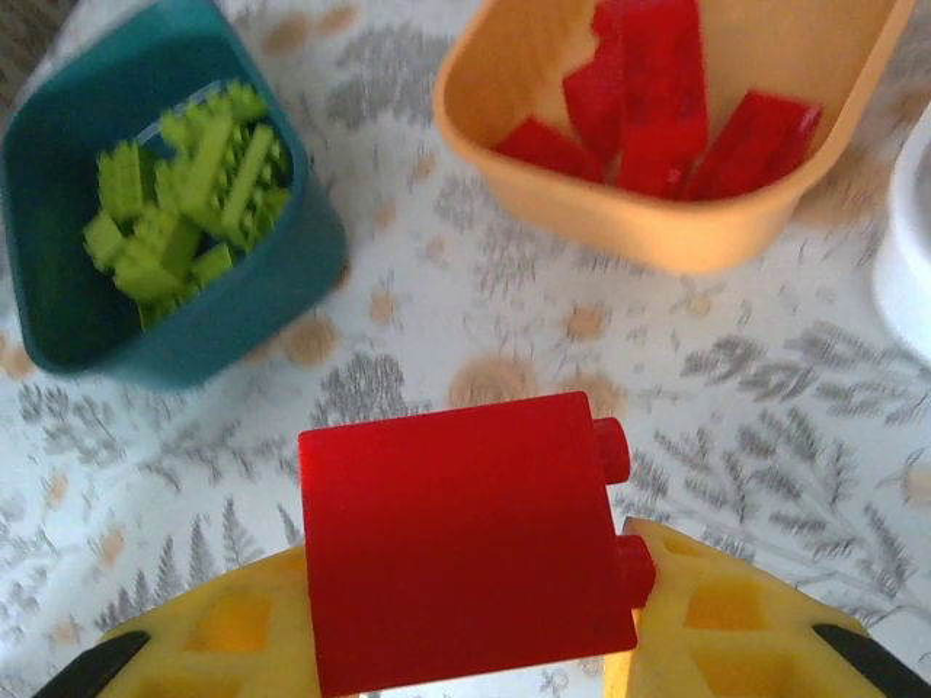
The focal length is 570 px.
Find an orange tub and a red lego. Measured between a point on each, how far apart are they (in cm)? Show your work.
Orange tub: pixel (822, 51), depth: about 26.5 cm
Red lego: pixel (467, 553), depth: about 6.6 cm
Offset across the image: about 23.4 cm
Depth offset = 26.5 - 6.6 = 19.9 cm
Total distance = sqrt(offset across the image^2 + depth offset^2) = sqrt(23.4^2 + 19.9^2) = 30.7 cm
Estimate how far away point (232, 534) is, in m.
0.27
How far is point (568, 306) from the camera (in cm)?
26.2
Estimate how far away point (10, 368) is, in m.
0.37
